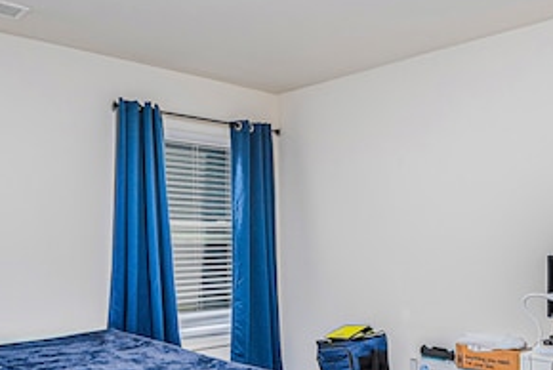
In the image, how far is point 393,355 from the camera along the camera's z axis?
3.89 m

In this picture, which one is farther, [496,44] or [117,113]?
[117,113]

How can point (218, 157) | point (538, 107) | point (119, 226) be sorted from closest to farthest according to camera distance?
point (538, 107) → point (119, 226) → point (218, 157)

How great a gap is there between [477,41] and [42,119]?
2604 millimetres

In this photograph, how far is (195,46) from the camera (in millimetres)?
3854

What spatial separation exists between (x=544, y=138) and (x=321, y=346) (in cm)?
189

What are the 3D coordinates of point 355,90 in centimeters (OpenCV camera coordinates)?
(57, -65, 431)

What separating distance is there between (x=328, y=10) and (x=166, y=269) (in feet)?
6.27

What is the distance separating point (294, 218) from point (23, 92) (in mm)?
1971

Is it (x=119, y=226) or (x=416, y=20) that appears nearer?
(x=416, y=20)

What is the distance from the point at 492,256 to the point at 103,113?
8.45 feet

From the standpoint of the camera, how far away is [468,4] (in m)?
3.04

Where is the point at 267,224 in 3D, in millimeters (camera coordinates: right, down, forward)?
(-45, 302, 4543)

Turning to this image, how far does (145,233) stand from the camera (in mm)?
3981

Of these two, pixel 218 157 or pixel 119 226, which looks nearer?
pixel 119 226

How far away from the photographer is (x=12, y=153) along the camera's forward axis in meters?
3.76

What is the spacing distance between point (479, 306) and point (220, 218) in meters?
2.04

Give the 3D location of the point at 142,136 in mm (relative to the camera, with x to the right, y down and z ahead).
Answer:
(-829, -289, 4095)

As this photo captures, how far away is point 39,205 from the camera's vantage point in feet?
12.5

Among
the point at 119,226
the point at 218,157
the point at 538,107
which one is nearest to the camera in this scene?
the point at 538,107

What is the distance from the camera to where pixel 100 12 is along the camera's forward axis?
337 centimetres

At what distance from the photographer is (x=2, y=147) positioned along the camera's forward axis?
3.73 meters

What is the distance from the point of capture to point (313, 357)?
14.6ft
